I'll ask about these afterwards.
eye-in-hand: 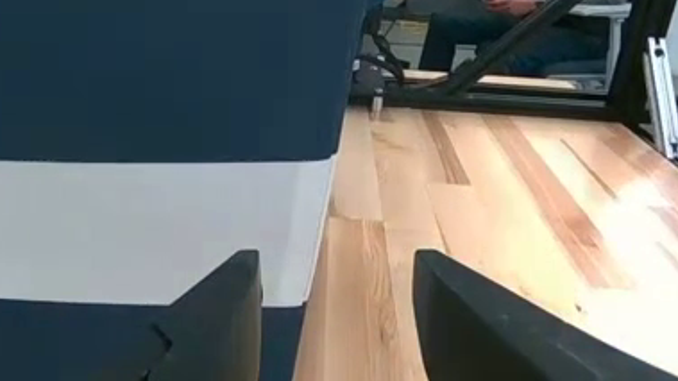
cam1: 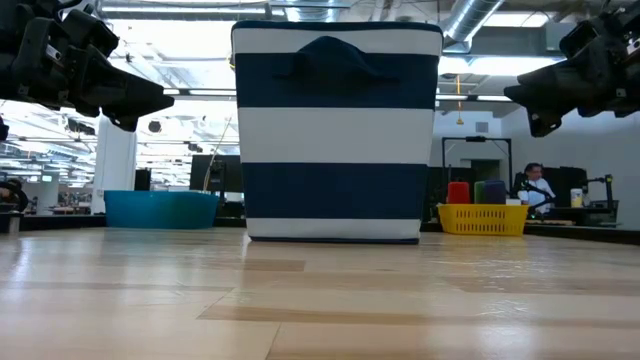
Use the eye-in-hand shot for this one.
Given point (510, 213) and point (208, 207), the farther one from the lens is point (510, 213).
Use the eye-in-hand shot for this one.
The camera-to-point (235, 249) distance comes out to 8.0 inches.
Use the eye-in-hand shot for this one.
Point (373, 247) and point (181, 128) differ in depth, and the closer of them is point (181, 128).
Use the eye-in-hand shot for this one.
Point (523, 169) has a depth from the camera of 23.5 inches.
